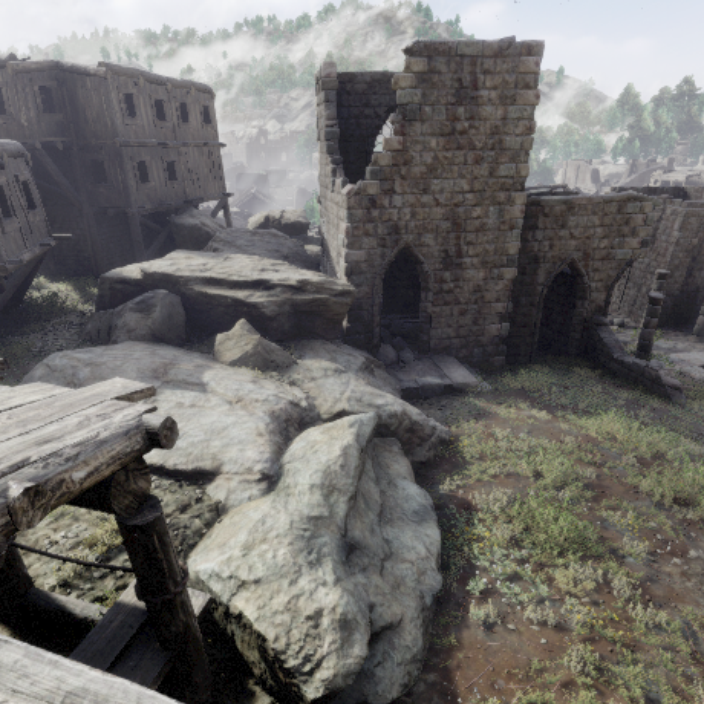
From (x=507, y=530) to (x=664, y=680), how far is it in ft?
10.3

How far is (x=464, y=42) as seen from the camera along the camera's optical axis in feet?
47.7

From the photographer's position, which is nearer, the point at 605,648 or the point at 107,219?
the point at 605,648

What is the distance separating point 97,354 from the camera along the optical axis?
11.5 metres

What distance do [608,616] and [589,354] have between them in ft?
48.6

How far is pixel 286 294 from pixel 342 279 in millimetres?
3049

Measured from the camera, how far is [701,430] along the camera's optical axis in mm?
15227

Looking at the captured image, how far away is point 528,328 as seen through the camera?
19790mm

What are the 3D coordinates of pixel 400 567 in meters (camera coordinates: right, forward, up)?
(0.75, 7.81, -3.45)

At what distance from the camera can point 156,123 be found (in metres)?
23.1

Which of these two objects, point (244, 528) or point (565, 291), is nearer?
point (244, 528)

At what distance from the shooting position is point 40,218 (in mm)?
15788

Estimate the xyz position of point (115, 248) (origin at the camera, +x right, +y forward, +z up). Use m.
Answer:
(-11.75, 23.76, 5.10)

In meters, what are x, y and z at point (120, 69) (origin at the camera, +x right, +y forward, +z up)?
(-9.89, 20.60, 11.97)

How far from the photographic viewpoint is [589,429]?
13.8 m

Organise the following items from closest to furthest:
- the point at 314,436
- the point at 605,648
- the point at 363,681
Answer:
the point at 363,681, the point at 605,648, the point at 314,436

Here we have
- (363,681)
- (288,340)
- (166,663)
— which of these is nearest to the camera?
(166,663)

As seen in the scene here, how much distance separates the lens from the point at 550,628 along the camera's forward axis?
7189 mm

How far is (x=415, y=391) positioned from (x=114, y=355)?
8.94 m

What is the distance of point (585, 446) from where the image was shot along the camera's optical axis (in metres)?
12.8

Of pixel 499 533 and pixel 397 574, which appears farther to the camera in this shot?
pixel 499 533

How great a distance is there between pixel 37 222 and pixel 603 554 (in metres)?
18.1

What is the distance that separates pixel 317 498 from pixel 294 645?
2271 mm
